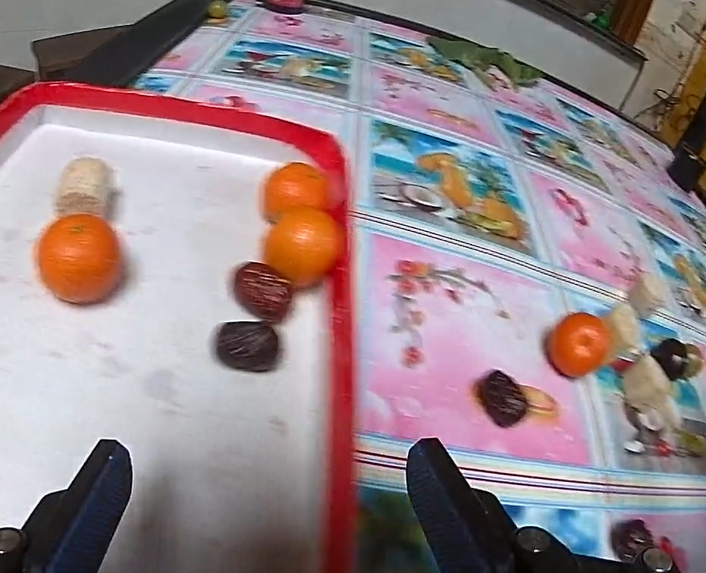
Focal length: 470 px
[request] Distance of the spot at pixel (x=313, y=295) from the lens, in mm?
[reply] 216 mm
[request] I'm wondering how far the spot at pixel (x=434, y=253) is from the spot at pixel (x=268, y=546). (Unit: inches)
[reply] 8 in
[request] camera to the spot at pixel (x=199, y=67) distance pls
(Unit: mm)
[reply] 379 mm
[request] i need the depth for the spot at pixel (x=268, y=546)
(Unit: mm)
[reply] 136 mm
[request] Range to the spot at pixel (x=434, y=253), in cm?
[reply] 28 cm
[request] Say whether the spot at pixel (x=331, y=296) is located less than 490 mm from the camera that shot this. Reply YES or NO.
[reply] YES
